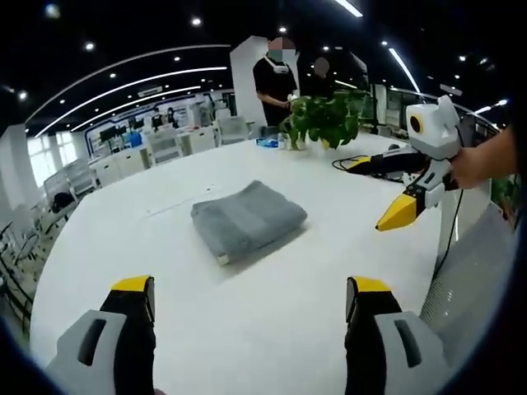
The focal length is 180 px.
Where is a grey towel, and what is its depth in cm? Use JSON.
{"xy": [247, 220], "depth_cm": 31.0}
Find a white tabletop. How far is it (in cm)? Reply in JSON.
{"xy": [247, 329], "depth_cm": 17.3}
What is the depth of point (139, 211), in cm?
45.2
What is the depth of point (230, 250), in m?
0.26
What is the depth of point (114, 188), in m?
0.68
